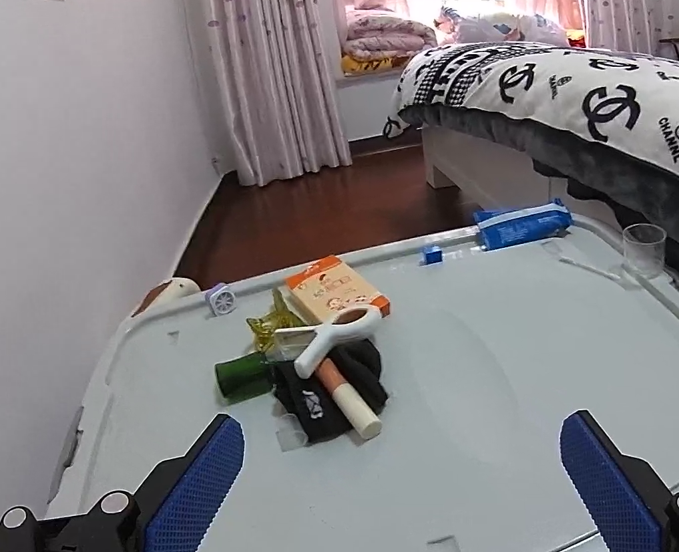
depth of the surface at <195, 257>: 142.6 cm
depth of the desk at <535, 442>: 23.6 cm
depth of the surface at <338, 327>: 33.4 cm
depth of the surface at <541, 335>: 32.0 cm
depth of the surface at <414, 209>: 148.3 cm
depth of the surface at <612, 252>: 39.6 cm
